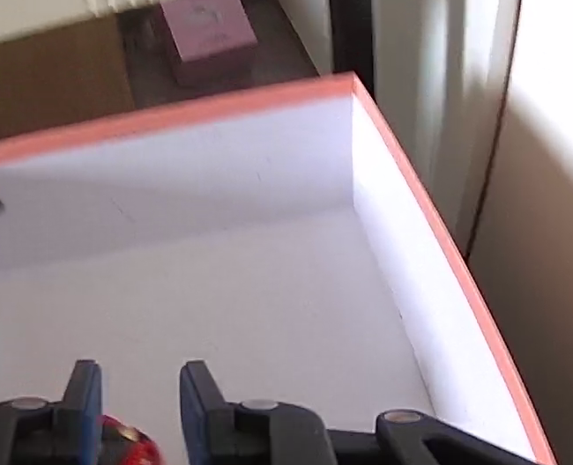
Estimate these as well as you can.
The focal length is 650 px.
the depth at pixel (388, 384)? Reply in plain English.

About 38.5cm.

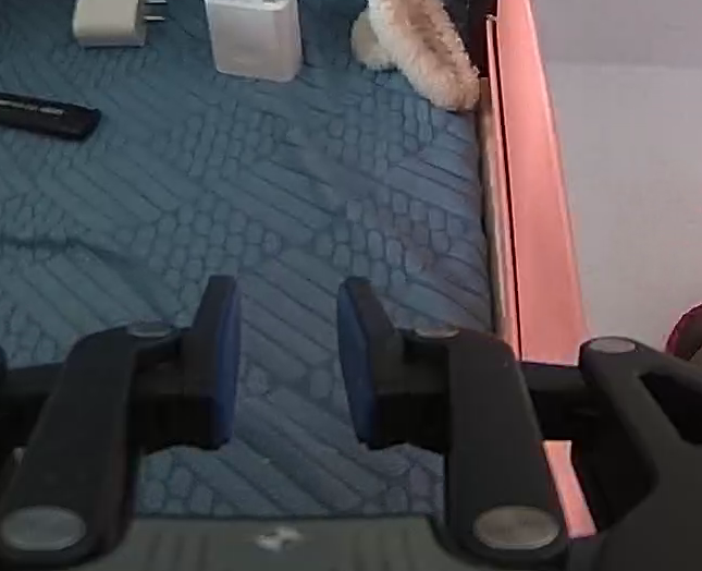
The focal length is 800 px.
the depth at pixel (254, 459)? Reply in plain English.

About 30.2cm.

